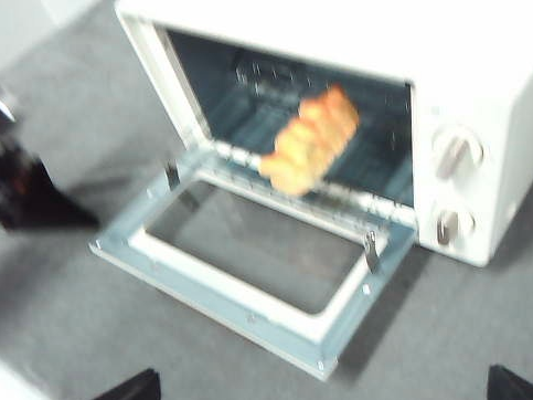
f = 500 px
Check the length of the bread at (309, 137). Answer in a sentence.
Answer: The actual length of the bread at (309, 137) is close to 10.7cm.
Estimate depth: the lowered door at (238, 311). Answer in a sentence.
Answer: Looking through the camera, the lowered door at (238, 311) is about 44.9cm away.
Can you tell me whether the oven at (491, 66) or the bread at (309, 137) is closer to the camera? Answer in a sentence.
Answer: Looking at the oven at (491, 66) and the bread at (309, 137), what sits nearer the lens is the oven.
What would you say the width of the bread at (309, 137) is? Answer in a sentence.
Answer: The physical width of the bread at (309, 137) comes out to 5.1cm.
